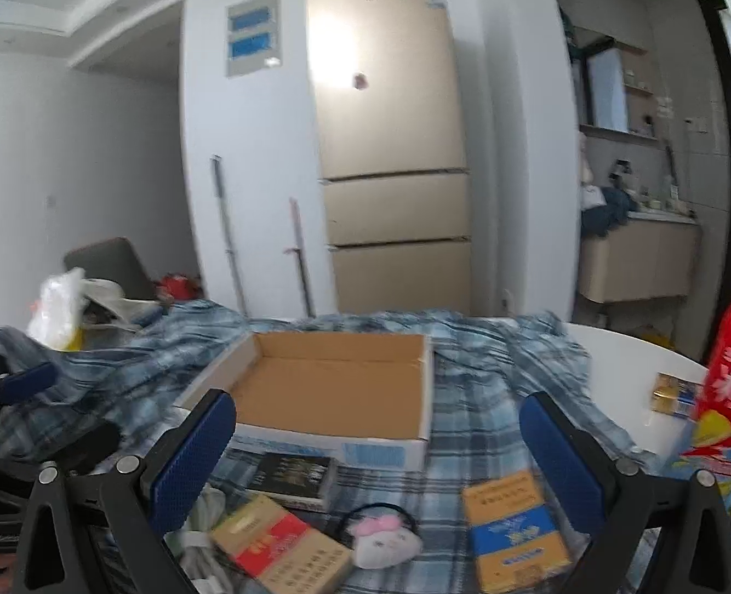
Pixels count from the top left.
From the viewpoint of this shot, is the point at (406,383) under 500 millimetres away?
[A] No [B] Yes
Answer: B
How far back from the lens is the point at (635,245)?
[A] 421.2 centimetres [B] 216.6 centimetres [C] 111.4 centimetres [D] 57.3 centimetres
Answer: C
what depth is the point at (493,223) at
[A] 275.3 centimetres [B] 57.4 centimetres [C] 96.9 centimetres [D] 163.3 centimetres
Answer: D
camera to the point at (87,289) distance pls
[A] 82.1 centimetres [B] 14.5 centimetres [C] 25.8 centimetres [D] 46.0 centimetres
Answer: D
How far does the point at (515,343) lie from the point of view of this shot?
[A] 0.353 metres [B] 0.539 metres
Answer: A
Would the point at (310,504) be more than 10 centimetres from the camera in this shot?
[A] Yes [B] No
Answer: A
